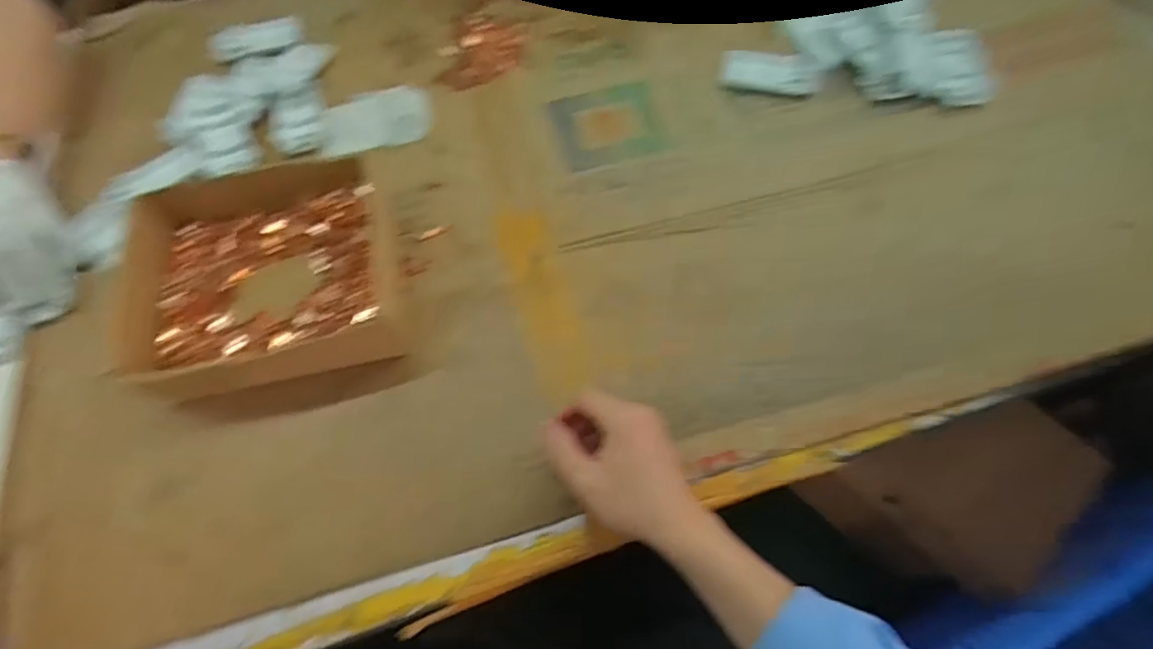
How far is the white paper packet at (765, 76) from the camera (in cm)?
60.7
